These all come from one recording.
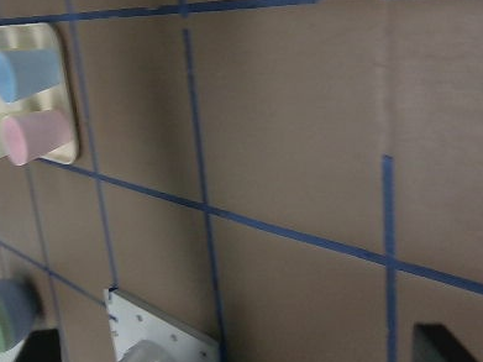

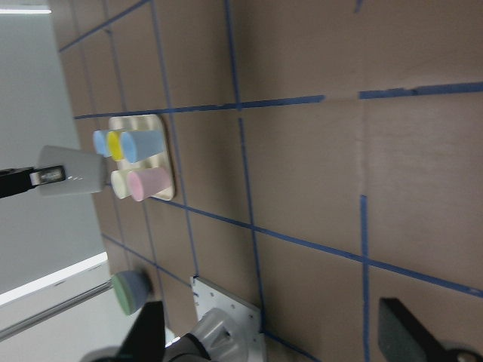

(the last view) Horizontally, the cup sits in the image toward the left.
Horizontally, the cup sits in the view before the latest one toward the left.
